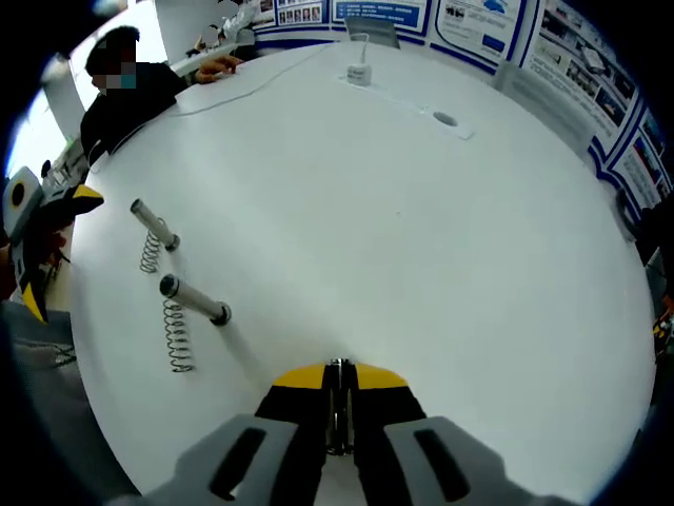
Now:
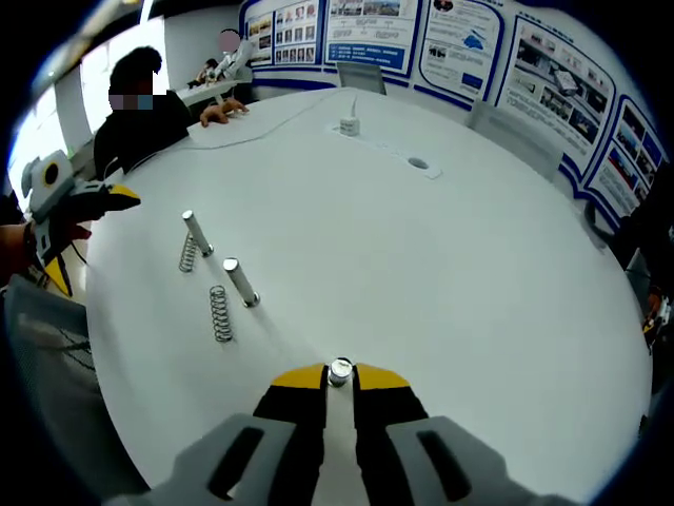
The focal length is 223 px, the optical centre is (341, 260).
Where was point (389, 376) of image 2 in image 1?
on the gripper
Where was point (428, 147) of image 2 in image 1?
[453, 102]
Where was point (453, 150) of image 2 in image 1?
[482, 109]
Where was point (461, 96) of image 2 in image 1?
[482, 58]
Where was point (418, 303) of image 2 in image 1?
[449, 319]
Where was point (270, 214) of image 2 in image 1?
[250, 186]
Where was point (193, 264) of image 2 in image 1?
[156, 263]
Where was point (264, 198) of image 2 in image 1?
[246, 164]
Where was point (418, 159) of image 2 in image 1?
[445, 115]
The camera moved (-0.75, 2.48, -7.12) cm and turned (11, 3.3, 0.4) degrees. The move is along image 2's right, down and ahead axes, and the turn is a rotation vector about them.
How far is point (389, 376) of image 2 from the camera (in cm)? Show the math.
Match in image 1: it moves with the camera, so can't triangulate
Estimated depth: about 9.0 cm
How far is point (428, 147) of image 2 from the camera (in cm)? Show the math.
Match in image 1: (453, 102)
Lens distortion: too large to triangulate
Estimated depth: about 44.0 cm
